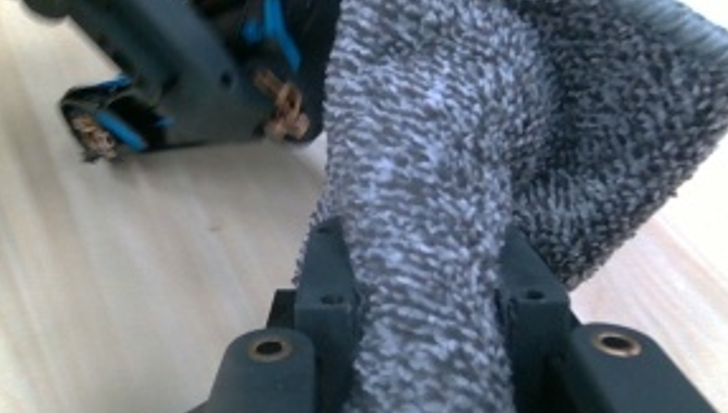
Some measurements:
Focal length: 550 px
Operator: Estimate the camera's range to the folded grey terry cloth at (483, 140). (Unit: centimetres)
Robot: 8.7 centimetres
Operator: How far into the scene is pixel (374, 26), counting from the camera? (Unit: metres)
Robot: 0.087 metres
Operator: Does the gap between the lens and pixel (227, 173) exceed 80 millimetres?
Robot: yes
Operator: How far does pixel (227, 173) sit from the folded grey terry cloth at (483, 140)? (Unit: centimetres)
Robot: 13.8 centimetres
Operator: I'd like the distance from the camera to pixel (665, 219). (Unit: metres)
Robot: 0.204 metres
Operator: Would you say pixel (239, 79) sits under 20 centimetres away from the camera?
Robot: yes
